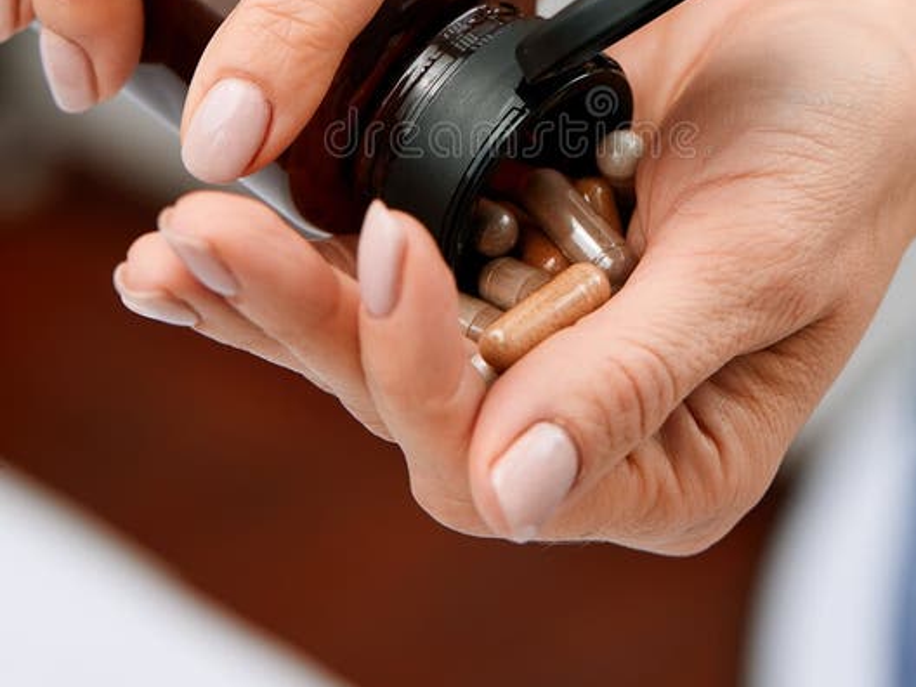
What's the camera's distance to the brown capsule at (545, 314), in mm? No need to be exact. Roughly 379 mm
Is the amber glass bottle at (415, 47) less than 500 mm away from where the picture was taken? Yep
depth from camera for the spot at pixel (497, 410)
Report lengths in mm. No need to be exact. Roughly 360 mm
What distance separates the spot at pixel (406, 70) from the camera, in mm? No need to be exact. Roughly 402 mm
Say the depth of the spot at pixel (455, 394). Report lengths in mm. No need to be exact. Roughly 358 mm
